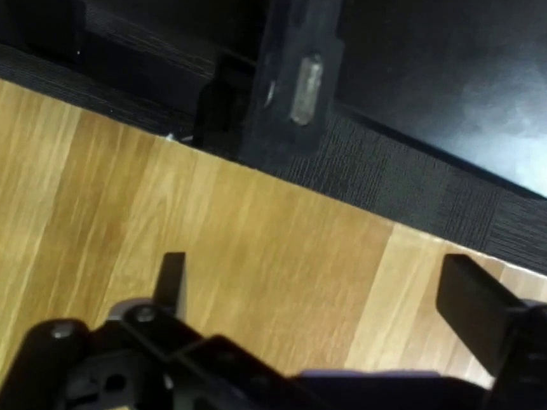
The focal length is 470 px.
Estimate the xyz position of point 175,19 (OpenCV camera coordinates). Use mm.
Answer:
(-35, -66, 163)

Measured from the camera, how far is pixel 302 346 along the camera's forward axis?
20.3 cm

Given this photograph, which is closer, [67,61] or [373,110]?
[373,110]

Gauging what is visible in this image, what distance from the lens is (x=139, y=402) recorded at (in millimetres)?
112

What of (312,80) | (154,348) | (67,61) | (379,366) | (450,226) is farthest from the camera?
(450,226)

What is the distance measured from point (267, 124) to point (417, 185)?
962 millimetres

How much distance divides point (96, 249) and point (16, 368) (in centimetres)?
8.1

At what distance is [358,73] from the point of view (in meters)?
0.186

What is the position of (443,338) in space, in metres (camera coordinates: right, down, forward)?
(0.080, 0.063, 0.228)

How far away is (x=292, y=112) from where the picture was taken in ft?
0.438

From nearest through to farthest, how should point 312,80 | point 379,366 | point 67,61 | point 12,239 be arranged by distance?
1. point 312,80
2. point 12,239
3. point 379,366
4. point 67,61

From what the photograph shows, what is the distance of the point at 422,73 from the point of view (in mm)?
197

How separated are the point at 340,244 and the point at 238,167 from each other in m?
0.056

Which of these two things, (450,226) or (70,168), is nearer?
(70,168)

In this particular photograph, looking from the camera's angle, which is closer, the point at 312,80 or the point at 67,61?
the point at 312,80

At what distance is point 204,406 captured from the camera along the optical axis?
92mm

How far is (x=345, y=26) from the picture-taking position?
0.181 m

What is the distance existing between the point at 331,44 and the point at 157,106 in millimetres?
811

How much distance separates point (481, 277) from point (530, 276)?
120mm

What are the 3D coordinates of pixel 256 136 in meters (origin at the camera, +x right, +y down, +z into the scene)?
(-0.006, -0.022, 0.146)

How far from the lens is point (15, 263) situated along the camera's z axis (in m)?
0.158

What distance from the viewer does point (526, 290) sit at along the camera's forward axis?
0.242 metres

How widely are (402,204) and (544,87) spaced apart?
0.836 m
